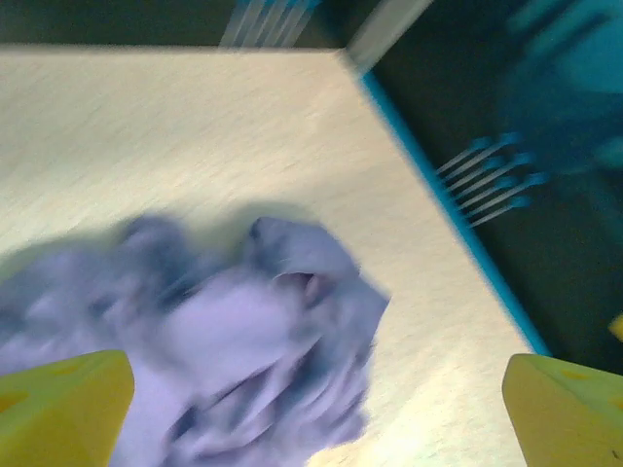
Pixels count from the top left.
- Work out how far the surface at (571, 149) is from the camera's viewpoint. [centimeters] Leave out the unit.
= 51.8
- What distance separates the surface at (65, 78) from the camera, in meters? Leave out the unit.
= 0.362
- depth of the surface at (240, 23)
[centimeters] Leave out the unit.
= 47.3
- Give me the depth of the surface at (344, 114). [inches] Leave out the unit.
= 23.1
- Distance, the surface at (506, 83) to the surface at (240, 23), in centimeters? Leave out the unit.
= 38.4
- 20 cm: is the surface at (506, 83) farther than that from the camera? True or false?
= true
